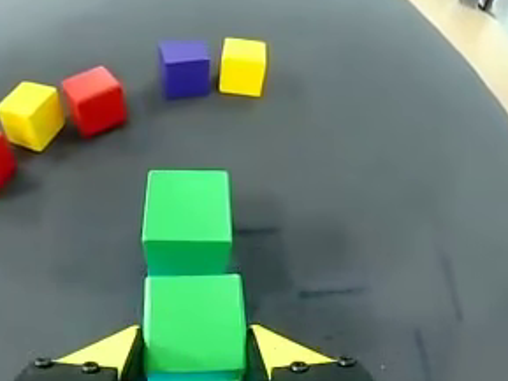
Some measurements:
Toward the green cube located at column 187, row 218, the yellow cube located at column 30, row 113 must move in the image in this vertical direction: down.
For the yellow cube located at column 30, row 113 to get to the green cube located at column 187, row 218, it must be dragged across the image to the right.
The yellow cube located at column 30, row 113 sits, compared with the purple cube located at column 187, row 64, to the left in the photo.
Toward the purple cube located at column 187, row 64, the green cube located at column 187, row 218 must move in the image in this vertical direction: up.
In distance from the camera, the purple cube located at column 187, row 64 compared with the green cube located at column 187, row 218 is farther.
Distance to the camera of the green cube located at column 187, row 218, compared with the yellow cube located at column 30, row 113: closer.
